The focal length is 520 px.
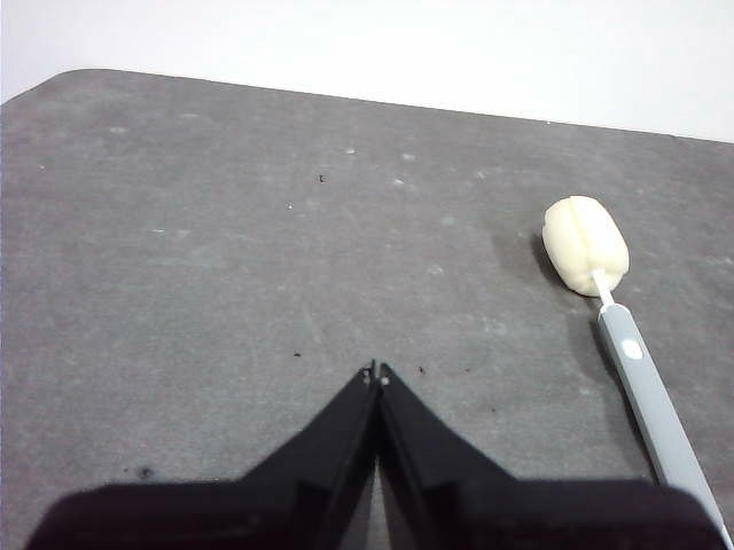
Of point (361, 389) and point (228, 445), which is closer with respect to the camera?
point (361, 389)

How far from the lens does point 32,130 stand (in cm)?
50.5

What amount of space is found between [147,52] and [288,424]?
0.61 metres

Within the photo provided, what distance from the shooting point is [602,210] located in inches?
15.90

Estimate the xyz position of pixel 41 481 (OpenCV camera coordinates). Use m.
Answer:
(-0.139, 0.086, 0.216)

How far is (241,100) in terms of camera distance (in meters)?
0.66

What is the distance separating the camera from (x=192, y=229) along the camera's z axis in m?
0.39

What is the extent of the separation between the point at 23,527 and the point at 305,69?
631 millimetres

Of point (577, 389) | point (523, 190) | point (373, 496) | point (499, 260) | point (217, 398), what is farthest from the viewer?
point (523, 190)

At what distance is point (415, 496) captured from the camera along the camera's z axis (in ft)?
0.26

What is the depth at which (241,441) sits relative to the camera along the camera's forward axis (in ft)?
0.80

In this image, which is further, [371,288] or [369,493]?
[371,288]

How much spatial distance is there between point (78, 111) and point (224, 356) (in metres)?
0.42

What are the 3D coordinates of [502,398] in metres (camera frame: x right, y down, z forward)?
(0.071, 0.069, 0.292)

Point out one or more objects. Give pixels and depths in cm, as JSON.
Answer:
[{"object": "cup brush", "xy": [625, 345], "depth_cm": 31.5}]

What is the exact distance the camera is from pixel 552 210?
0.42 meters

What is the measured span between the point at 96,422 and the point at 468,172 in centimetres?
43.4

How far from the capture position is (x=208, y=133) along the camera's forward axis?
55.4 cm
